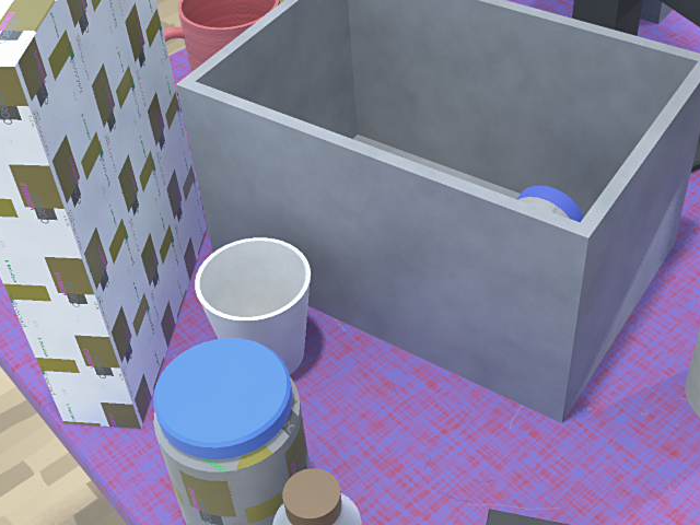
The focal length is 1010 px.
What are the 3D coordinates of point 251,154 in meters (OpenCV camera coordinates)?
(-0.067, -0.073, 0.683)

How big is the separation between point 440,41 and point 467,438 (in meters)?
0.309

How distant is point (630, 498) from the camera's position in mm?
629

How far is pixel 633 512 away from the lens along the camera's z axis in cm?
62.1

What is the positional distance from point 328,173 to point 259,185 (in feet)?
0.235

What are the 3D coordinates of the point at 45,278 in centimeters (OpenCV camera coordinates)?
(-17.8, 0.9, 59.1)

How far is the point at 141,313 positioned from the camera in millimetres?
679

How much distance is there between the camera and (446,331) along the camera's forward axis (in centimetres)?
68.1

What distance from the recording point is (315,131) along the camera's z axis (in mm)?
635

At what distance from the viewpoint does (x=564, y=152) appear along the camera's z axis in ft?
2.553

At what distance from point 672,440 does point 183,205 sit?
38.6cm

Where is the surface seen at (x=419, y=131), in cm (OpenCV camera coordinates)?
(5.9, -11.1, 85.6)

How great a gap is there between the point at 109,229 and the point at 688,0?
0.463 metres

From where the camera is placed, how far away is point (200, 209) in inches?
31.81

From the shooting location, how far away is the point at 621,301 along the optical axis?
0.692 metres

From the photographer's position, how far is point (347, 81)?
2.803 feet

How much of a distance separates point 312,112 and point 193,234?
0.141m
